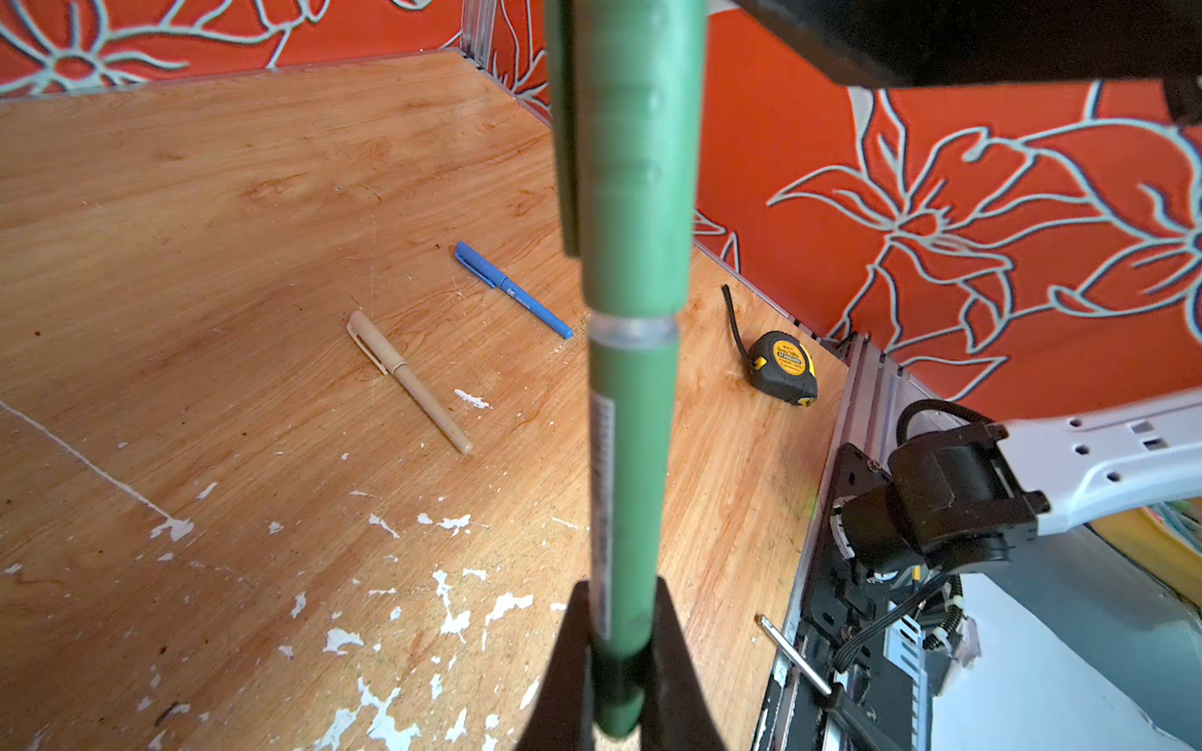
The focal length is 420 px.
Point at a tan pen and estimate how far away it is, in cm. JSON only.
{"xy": [360, 330], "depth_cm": 32.4}
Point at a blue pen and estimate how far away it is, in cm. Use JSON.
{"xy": [465, 254], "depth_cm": 40.2}
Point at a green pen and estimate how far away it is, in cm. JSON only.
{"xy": [623, 48], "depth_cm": 3.8}
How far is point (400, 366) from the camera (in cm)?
31.8
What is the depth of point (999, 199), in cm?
45.9
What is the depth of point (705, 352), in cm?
46.7
